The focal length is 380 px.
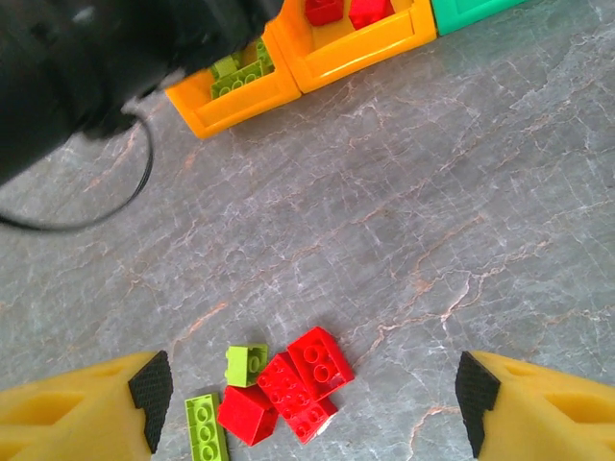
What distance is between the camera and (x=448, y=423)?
0.857ft

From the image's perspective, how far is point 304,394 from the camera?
0.948ft

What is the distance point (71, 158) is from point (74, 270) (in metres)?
0.164

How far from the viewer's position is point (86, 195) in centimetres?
49.4

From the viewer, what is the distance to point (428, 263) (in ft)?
0.943

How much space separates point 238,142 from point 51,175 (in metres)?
0.337

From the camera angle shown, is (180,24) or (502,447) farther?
(180,24)

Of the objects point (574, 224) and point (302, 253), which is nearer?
point (574, 224)

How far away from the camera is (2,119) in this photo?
0.105m

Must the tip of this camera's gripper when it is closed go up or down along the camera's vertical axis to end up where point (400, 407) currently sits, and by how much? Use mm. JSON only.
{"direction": "down", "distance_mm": 99}

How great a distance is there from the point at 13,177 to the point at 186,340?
0.287 meters

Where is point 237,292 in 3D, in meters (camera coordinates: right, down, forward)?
(-0.070, 0.062, 0.359)

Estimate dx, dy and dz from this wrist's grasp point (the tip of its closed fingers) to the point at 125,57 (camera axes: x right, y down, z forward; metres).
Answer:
(-0.068, -0.097, 0.042)

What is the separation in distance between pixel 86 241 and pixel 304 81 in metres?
0.351

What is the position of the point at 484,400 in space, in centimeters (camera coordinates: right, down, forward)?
(3.7, 3.7, 8.0)

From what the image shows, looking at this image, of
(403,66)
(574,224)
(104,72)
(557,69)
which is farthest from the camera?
(403,66)

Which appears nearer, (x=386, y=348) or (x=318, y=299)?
(x=386, y=348)

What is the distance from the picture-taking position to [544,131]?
0.883ft

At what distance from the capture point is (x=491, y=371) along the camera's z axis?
78 mm

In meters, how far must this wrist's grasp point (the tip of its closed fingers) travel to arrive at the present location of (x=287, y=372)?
0.223

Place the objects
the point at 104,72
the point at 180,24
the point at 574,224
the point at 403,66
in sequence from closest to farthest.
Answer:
the point at 104,72
the point at 180,24
the point at 574,224
the point at 403,66

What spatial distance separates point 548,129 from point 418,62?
11.9cm

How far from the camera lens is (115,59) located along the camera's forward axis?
132mm

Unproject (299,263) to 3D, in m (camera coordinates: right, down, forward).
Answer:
(-0.011, 0.032, 0.336)

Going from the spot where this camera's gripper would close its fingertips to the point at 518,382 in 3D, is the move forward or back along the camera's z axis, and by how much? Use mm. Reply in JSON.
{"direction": "back", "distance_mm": 21}

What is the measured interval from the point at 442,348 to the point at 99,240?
415 mm

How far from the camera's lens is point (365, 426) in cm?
28.5
